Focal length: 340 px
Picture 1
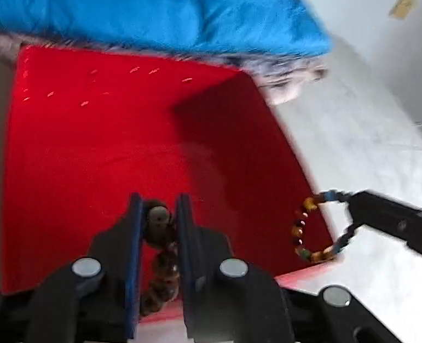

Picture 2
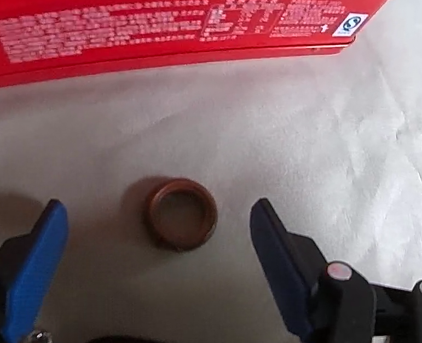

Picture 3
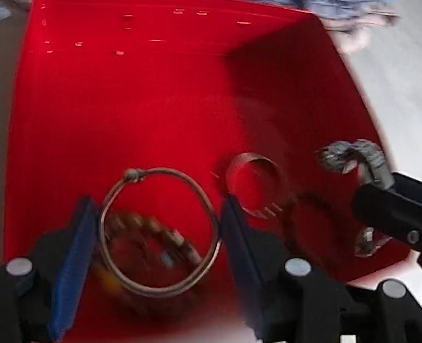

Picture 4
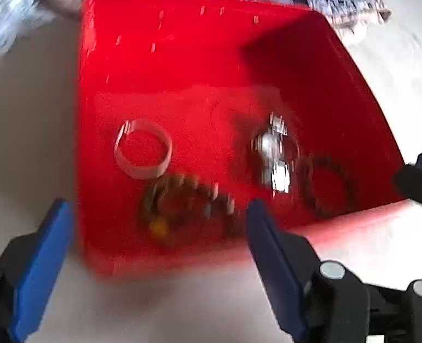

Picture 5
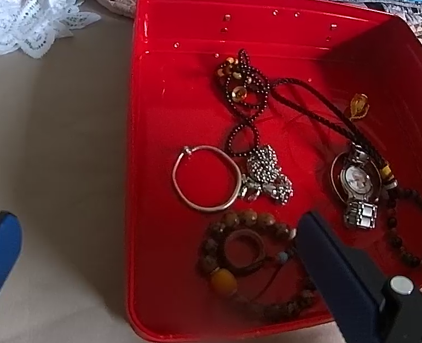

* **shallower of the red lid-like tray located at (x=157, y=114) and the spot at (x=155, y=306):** the spot at (x=155, y=306)
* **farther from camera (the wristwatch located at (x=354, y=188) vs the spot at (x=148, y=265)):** the wristwatch located at (x=354, y=188)
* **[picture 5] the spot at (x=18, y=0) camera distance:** 25.8 centimetres
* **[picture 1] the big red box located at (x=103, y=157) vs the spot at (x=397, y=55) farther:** the spot at (x=397, y=55)
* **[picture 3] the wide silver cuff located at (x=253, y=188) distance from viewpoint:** 26.2 centimetres
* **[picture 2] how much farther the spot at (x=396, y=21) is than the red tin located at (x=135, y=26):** 9.7 centimetres
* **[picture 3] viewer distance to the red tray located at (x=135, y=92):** 26.4 centimetres
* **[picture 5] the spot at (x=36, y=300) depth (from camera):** 16.7 centimetres
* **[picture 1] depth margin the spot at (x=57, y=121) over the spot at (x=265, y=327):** 24.2 centimetres
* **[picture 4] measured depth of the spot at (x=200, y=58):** 33.9 centimetres
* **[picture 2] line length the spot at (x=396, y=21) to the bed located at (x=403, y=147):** 10.8 centimetres
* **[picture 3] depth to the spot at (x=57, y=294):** 7.1 centimetres
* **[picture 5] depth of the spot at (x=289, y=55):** 30.0 centimetres
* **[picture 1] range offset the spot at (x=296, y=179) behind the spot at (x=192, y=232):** 21.6 centimetres
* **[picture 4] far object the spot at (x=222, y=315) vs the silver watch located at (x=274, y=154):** the silver watch located at (x=274, y=154)
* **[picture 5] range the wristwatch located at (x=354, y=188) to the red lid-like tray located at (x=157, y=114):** 15.8 centimetres
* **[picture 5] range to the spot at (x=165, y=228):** 20.4 centimetres
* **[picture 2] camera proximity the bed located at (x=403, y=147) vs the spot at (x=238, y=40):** the spot at (x=238, y=40)
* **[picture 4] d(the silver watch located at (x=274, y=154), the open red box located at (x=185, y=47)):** 14.9 centimetres
